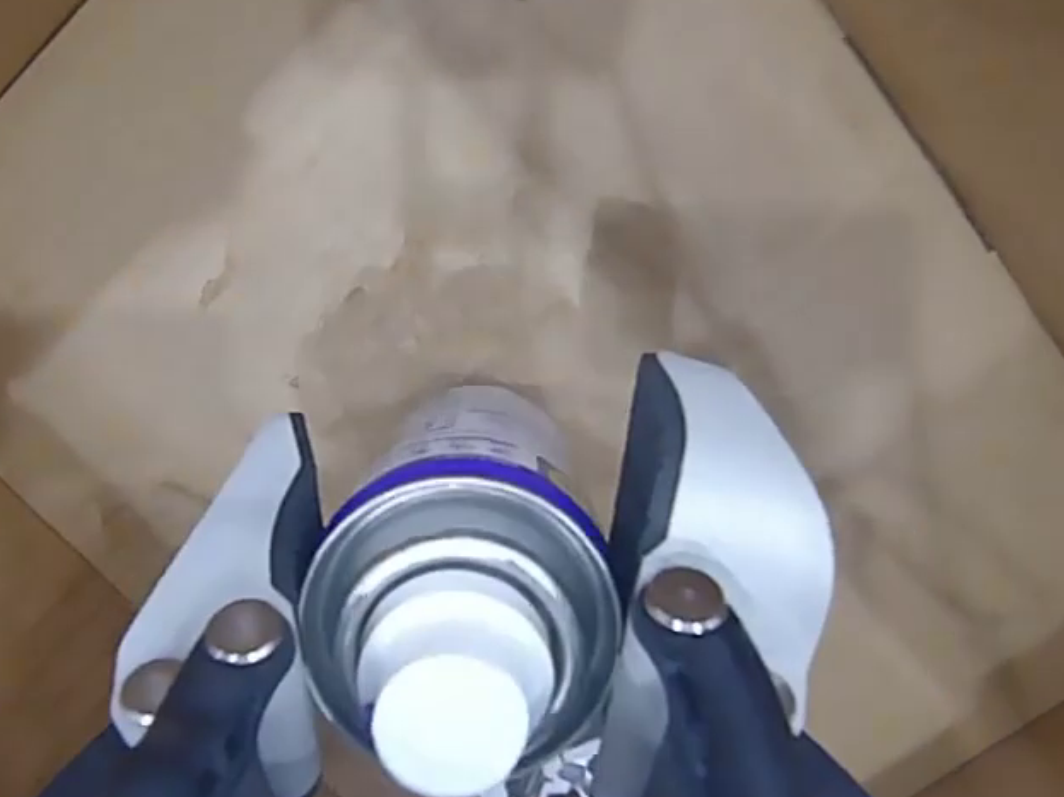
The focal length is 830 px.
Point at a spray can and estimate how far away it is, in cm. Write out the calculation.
Position in the image: (460, 613)
Opposite edges: (364, 743), (564, 486)
Apparent size = √((564 - 364)² + (743 - 486)²) = 326 px
Real size ≈ 3.5 cm
Depth = focal length · real size / apparent size = 830 · 3.5 / 326 = 8.9 cm
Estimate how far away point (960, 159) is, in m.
0.167
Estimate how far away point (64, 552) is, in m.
0.209
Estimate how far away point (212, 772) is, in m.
0.074
